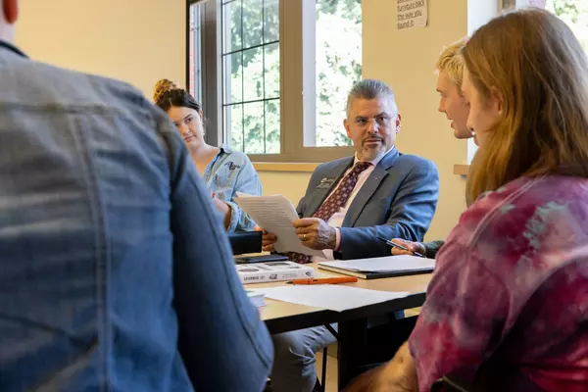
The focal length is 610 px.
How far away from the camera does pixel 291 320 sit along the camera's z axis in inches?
45.2

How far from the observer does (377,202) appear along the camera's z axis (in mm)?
2318

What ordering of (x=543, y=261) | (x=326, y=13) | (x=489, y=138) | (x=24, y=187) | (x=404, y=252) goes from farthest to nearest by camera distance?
(x=326, y=13) > (x=404, y=252) > (x=489, y=138) > (x=543, y=261) > (x=24, y=187)

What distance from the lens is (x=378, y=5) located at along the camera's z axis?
2910 mm

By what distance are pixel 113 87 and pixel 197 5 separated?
14.6ft

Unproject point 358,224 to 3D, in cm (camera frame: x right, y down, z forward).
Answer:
(25, 11, 233)

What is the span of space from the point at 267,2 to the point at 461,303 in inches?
136

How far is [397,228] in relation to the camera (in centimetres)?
219

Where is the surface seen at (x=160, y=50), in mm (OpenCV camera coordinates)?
(-1038, -1130, 4730)

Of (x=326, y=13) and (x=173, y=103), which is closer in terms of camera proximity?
(x=173, y=103)

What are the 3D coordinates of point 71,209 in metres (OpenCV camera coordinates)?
(-0.18, 0.01, 0.49)

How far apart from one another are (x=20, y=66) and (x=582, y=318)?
81 cm

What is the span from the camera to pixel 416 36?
2717 millimetres

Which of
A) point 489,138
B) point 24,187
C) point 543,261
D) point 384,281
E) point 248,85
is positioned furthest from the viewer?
point 248,85

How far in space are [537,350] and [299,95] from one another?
2.96 meters

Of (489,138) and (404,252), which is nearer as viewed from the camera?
(489,138)

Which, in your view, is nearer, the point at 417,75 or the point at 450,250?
the point at 450,250

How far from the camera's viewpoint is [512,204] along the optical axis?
3.06 feet

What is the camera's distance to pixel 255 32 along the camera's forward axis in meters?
4.21

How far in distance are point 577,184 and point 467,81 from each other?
296 millimetres

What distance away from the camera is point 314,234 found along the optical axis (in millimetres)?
2078

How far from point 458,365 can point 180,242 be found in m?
0.55

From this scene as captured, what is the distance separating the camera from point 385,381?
118cm
